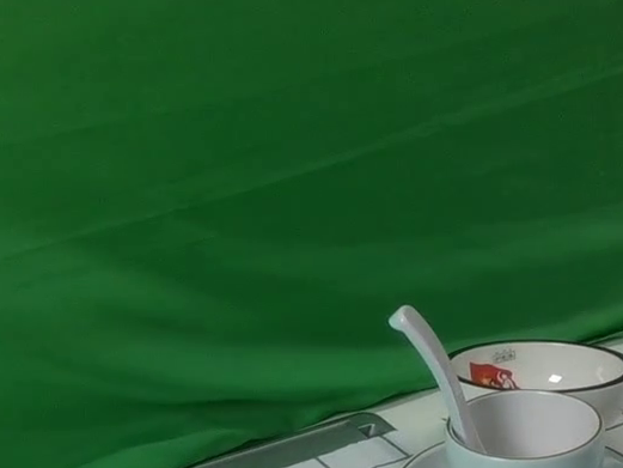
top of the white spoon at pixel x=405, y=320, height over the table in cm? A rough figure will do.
It reaches 15 cm.
